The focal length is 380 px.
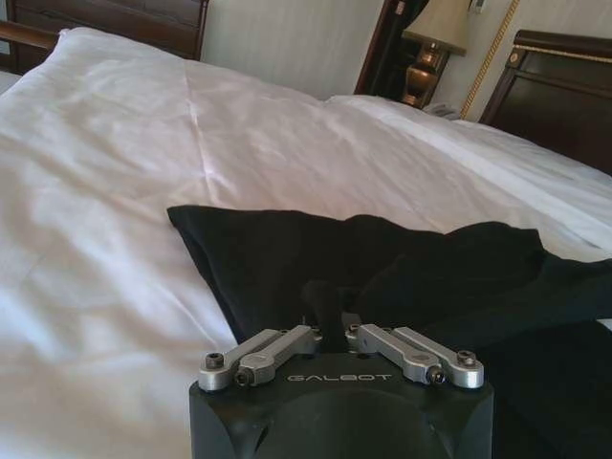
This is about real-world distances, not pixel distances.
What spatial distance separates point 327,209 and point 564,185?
738 mm

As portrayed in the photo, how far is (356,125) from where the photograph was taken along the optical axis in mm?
1105

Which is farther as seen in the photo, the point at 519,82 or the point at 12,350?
the point at 519,82

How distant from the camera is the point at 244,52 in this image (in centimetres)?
327.6

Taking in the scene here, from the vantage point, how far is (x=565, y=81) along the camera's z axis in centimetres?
188.6

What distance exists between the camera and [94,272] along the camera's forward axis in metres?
0.28

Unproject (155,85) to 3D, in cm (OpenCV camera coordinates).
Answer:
(-33.9, -33.1, 83.0)

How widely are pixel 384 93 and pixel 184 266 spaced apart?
3.78m

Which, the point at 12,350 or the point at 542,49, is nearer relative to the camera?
the point at 12,350

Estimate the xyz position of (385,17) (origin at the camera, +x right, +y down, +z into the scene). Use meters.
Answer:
(0.697, -1.964, 3.382)

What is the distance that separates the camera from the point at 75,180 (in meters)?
0.39

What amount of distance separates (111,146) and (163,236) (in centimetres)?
23.5

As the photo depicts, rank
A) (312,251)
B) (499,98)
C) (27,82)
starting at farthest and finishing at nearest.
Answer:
(499,98)
(27,82)
(312,251)

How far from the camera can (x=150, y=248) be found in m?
0.32

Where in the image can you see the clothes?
(402,268)

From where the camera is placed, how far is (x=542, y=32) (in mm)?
1957

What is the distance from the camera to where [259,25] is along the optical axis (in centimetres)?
320.9

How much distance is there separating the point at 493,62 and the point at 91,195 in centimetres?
255.3
